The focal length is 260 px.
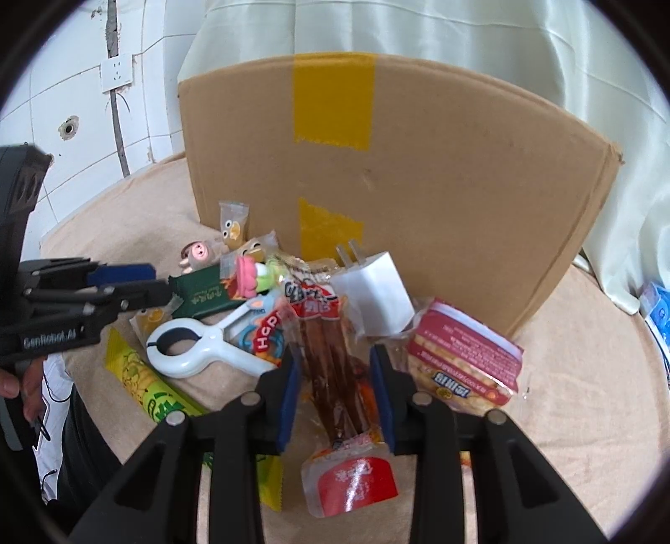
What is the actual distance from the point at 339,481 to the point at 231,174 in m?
0.22

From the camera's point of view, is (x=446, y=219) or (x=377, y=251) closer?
(x=446, y=219)

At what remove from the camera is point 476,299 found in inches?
6.08

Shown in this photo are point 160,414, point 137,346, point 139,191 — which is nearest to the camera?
point 160,414

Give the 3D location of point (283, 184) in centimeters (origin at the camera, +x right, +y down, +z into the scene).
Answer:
(-3.7, -6.9, 16.8)

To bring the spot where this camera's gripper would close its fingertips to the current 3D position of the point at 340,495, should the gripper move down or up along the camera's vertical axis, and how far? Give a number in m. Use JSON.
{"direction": "down", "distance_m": 0.044}

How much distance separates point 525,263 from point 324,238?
13.7cm

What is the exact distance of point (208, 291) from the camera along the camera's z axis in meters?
0.17

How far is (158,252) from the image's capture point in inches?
8.60

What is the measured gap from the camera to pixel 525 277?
0.12 meters

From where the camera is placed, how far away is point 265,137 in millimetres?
148

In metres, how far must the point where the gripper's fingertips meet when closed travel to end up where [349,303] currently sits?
0.03

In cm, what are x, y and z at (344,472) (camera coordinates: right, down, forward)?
(0.3, 7.3, 7.9)

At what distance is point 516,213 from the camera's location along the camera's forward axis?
0.350ft

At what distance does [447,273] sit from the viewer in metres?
0.15

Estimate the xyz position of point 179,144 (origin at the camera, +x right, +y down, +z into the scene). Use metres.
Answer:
(-0.357, -0.314, 0.437)

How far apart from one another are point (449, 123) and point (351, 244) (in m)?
0.10

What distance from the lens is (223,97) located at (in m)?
0.14

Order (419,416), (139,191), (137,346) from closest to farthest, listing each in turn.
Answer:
1. (419,416)
2. (137,346)
3. (139,191)

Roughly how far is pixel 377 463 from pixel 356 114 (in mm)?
163

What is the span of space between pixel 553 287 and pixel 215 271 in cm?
24.3

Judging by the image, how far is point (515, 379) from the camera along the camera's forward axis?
4.10 inches

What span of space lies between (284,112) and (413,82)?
8.0cm

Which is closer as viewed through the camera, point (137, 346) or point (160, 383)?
point (160, 383)

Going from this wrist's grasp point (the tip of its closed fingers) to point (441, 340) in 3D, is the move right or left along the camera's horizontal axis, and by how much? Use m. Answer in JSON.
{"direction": "right", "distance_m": 0.052}

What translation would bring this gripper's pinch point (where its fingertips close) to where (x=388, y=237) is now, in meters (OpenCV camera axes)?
(0.032, -0.065, 0.029)

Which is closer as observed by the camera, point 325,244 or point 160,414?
point 160,414
